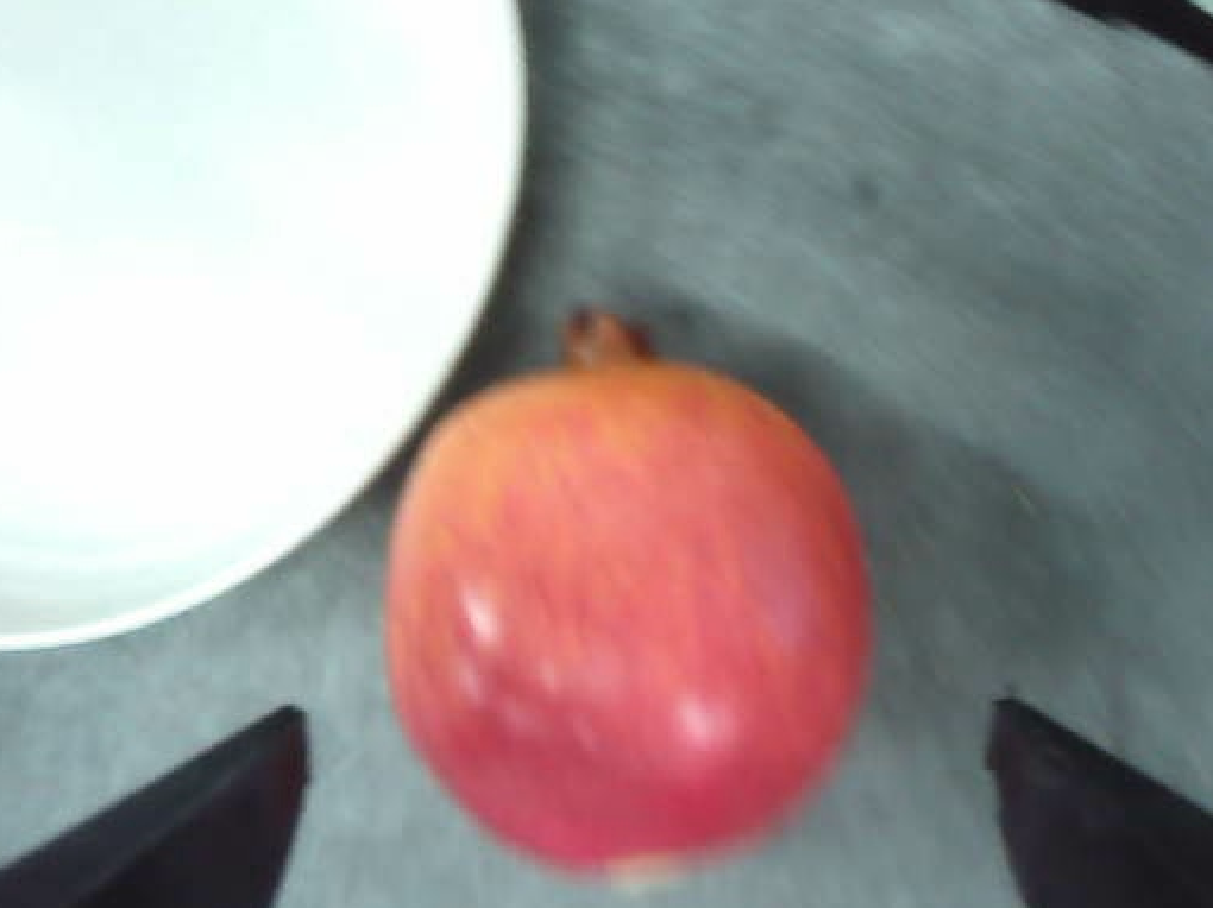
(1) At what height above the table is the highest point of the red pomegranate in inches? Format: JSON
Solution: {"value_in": 2.9}
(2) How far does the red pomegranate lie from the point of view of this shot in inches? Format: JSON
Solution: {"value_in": 5.5}
